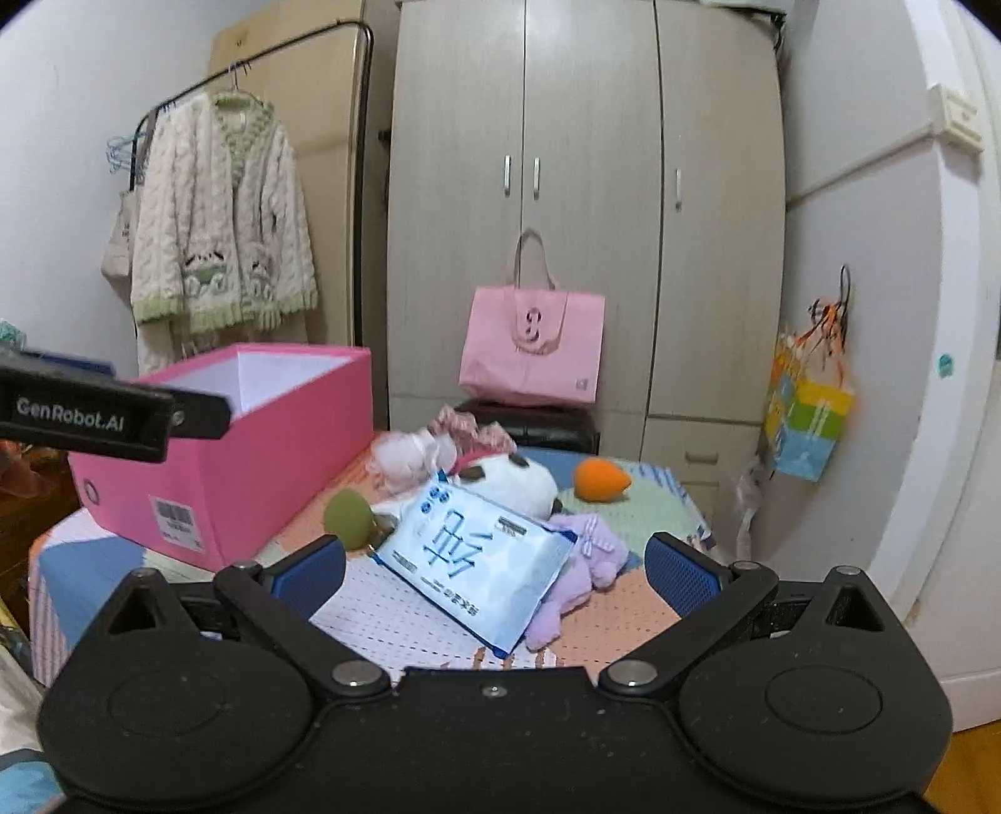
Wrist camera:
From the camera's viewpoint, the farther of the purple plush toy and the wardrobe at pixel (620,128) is the wardrobe.
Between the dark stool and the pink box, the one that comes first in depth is the pink box.
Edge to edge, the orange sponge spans 54 millimetres.
